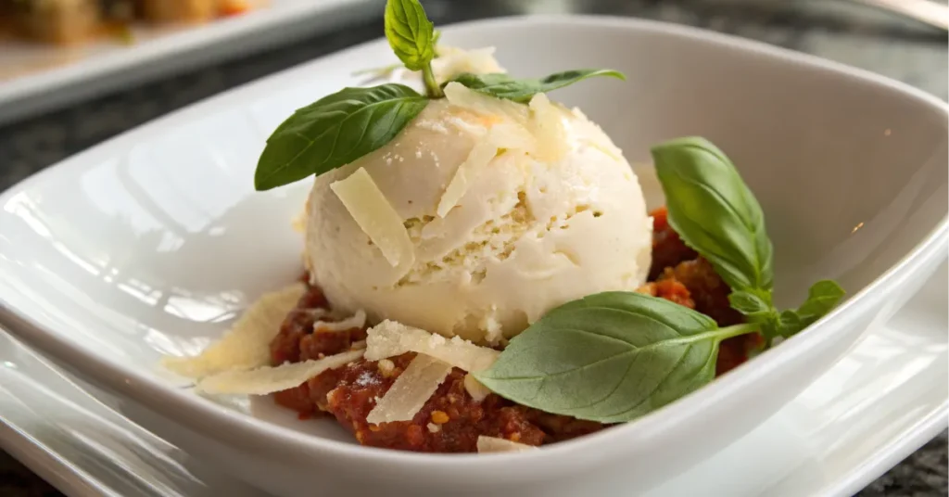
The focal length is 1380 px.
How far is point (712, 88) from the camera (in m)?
0.333
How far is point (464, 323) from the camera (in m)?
0.263
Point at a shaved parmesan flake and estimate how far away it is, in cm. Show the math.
Pixel: (273, 375)
Opposite edges: (197, 388), (360, 356)
Size in the image = sqrt((360 - 197)^2 + (388 - 356)^2) = 166 px
True size: about 3.1 cm
Distance from the camera = focal length * true size / size in the image = 1380 * 3.1 / 166 = 25.8 cm
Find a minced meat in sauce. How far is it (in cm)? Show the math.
Pixel: (452, 398)
Opposite edges: (278, 402), (734, 311)
Size in the image = sqrt((734 - 278)^2 + (402 - 311)^2) = 465 px
True size: about 8.4 cm
Distance from the camera = focal length * true size / size in the image = 1380 * 8.4 / 465 = 24.9 cm
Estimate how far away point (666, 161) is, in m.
0.284
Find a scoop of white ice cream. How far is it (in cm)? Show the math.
Pixel: (487, 221)
Opposite edges: (309, 249), (641, 192)
Size in the image = sqrt((641 - 309)^2 + (249 - 192)^2) = 337 px
True size: about 6.4 cm
Distance from the camera = focal length * true size / size in the image = 1380 * 6.4 / 337 = 26.2 cm
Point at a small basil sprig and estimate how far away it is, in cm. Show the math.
Pixel: (609, 356)
Opposite edges: (476, 377), (755, 330)
Size in the image = sqrt((755 - 476)^2 + (377 - 330)^2) = 283 px
True size: about 4.7 cm
Distance from the camera = focal length * true size / size in the image = 1380 * 4.7 / 283 = 22.9 cm
